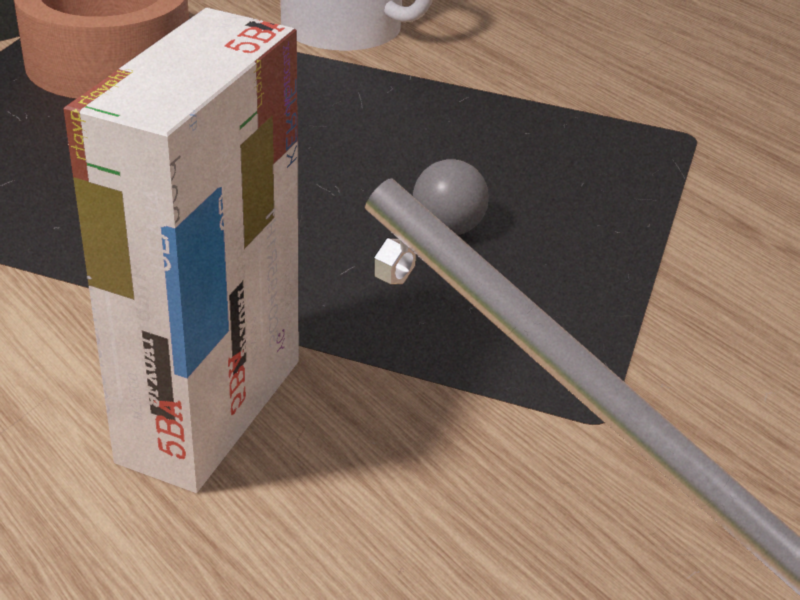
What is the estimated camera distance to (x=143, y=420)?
1.476ft

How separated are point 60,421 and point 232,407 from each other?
0.079m

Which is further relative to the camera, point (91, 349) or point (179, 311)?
point (91, 349)

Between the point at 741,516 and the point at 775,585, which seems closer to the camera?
the point at 741,516

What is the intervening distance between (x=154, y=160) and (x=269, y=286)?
112 millimetres

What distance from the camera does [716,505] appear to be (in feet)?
0.803

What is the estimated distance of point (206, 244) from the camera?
41.0cm

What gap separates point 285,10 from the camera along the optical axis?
31.30 inches

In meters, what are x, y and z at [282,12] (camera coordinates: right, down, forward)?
(-0.081, -0.199, 0.803)

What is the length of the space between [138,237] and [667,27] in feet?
1.842

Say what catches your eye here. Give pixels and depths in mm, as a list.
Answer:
- nut (394, 262): 273 mm
- ball (453, 194): 589 mm

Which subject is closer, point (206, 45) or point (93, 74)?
point (206, 45)

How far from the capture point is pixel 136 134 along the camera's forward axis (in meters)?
0.368

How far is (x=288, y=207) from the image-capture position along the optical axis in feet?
1.539

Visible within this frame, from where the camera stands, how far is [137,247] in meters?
0.397

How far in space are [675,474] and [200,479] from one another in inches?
10.15

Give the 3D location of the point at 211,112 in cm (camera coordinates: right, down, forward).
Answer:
(-6.3, -6.2, 38.6)

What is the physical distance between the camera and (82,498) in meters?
0.459
